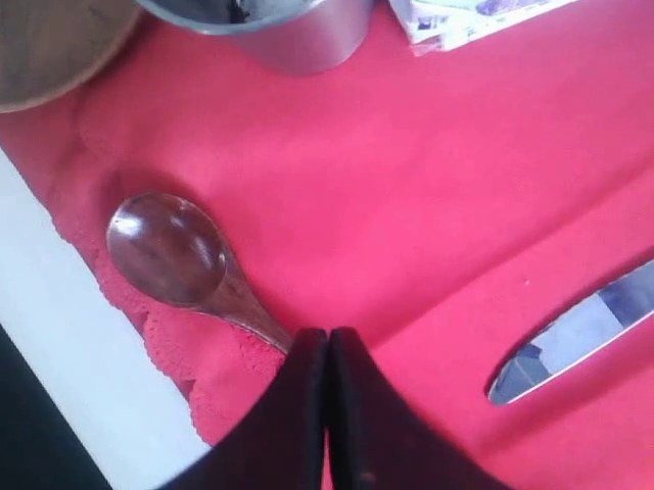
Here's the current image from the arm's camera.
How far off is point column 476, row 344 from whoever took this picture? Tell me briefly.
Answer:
I'd say 192mm.
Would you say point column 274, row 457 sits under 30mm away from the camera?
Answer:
no
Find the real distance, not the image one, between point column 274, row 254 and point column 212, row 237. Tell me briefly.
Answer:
approx 26mm
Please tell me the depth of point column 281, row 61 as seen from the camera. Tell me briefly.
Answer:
I'd estimate 167mm.
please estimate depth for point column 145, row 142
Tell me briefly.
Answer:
It's about 210mm away.
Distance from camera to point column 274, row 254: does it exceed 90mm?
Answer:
yes
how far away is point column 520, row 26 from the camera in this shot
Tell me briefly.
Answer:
Estimated at 186mm.
